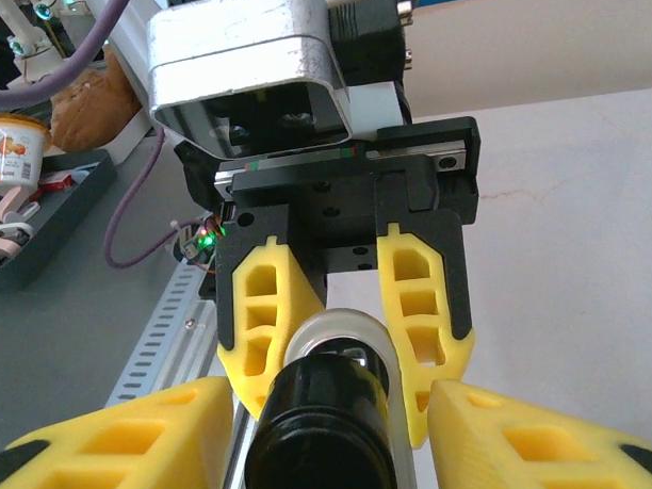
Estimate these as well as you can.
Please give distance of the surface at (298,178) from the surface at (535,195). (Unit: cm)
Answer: 38.2 cm
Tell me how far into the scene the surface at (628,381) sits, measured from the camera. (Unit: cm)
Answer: 28.9 cm
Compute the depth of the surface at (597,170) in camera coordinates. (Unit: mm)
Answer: 453 mm
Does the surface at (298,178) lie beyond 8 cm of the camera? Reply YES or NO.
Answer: YES
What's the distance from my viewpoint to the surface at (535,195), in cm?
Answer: 44.5 cm
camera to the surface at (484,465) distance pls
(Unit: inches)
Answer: 2.4 in
